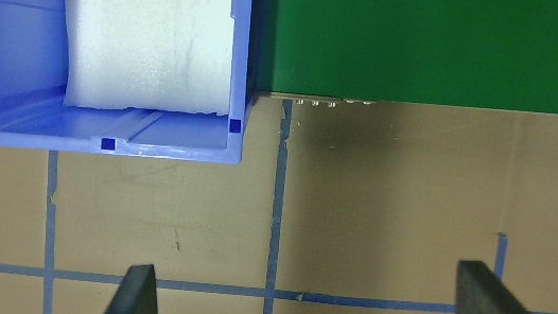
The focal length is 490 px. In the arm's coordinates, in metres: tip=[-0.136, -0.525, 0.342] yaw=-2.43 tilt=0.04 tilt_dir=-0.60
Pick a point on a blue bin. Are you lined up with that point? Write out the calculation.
Blue bin: pixel (23, 112)
Where the gripper would land: (282, 128)
Error right in the picture ≈ -0.218 m
Error up in the picture ≈ 0.030 m
Picture right, in the arm's axes = (cos(yaw), sin(yaw)) = (cos(-2.43), sin(-2.43)) = (-0.757, -0.653)
Picture up, in the arm's axes = (-sin(yaw), cos(yaw)) = (0.653, -0.757)
Move = error right · picture right + error up · picture up = -0.218 · (-0.757, -0.653) + 0.030 · (0.653, -0.757) = (0.185, 0.120) m
Target = tip + move = (-0.136, -0.525) + (0.185, 0.120) = (0.049, -0.405) m
Distance to move = √(0.185² + 0.120²) = 0.221 m
Lined up (within 0.02 m)? 0.221 ≥ 0.02, so no
